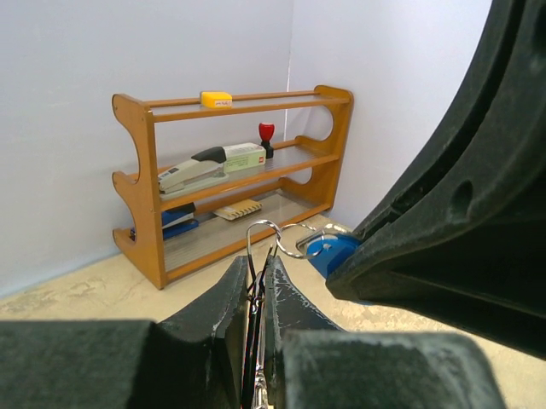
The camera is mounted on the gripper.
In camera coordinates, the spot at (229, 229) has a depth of 749 mm.
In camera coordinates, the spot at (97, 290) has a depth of 554 mm.
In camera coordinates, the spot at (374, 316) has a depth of 537 mm.
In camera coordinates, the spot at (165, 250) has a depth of 666 mm.
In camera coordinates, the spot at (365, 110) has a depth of 734 mm.
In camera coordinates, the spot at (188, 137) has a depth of 699 mm.
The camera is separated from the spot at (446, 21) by 580 mm.
